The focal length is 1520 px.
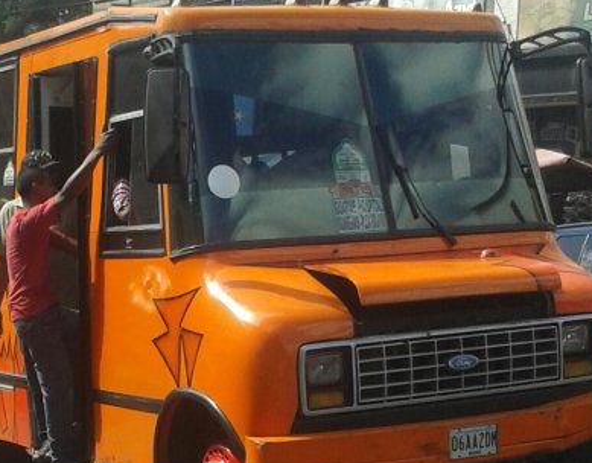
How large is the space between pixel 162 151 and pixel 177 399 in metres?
1.16

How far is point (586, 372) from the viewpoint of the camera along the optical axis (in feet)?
24.0

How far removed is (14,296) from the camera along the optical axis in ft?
26.6

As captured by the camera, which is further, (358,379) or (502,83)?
(502,83)

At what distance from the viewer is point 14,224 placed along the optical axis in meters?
8.14

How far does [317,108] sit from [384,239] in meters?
0.72

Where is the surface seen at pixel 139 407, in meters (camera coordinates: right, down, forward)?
(-0.77, 0.87, 7.46)

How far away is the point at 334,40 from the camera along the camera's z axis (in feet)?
24.9

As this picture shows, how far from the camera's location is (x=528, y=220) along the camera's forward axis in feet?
25.8

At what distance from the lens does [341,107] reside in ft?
24.6

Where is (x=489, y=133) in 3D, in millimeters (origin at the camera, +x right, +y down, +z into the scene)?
(988, -502, 7864)

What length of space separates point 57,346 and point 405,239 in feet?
6.47

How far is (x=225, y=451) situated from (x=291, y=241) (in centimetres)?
103

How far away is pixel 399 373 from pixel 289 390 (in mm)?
544

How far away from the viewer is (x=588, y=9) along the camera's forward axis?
23774 millimetres

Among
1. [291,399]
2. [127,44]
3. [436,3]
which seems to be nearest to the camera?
[291,399]

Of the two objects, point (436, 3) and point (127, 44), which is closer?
point (127, 44)

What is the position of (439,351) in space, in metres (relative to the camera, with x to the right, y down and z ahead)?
(0.64, 0.54, 6.86)

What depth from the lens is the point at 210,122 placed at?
23.7 feet

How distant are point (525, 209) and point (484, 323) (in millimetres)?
1106

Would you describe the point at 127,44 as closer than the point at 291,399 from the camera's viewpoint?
No

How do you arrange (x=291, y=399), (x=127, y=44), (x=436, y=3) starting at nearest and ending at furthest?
(x=291, y=399), (x=127, y=44), (x=436, y=3)

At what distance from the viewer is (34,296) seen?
8038mm
